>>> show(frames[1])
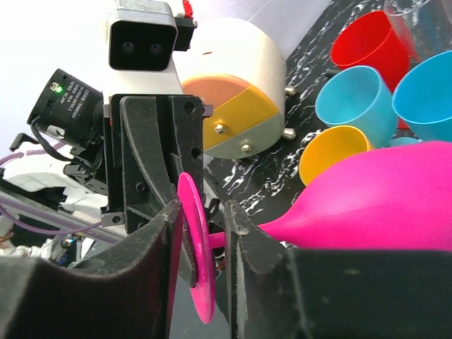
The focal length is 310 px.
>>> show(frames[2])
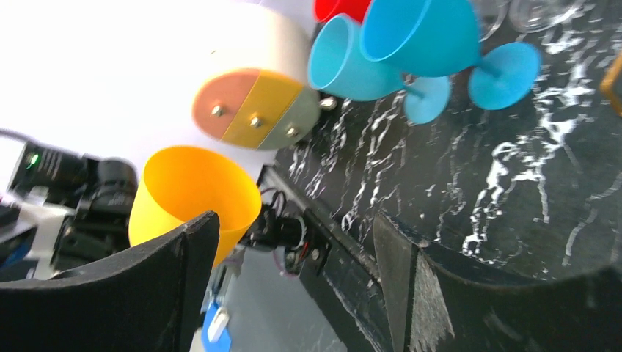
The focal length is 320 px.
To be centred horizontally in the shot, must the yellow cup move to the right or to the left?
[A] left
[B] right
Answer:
B
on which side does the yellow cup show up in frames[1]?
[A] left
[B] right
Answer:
B
